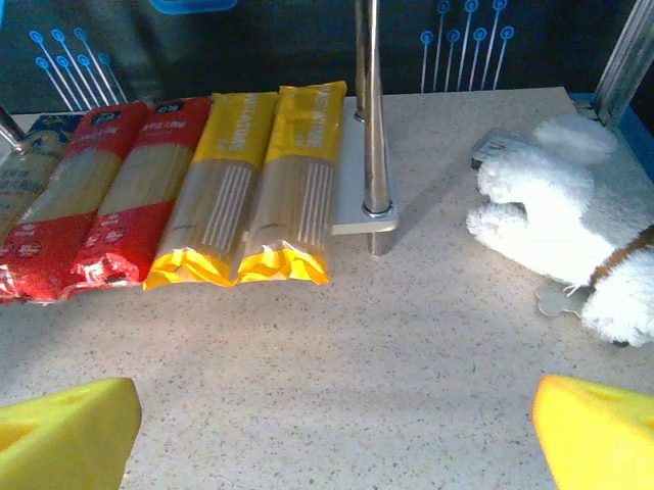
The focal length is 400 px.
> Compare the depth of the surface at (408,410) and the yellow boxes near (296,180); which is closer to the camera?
The surface at (408,410).
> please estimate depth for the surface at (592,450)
0.074 m.
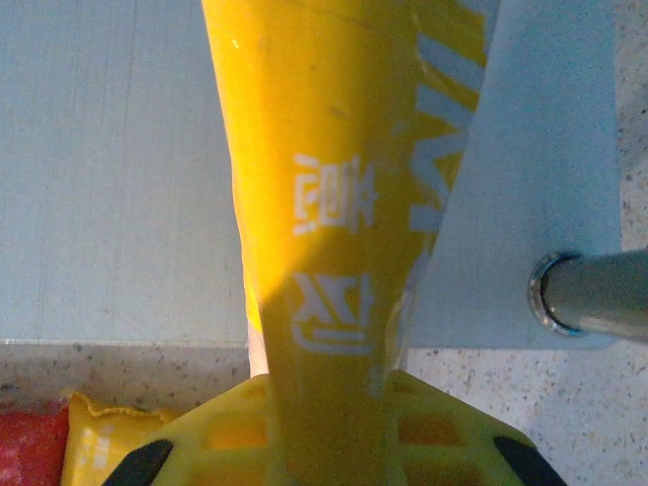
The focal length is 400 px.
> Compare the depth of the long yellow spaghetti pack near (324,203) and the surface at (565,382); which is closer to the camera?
The long yellow spaghetti pack near (324,203).
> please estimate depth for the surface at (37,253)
0.131 m.
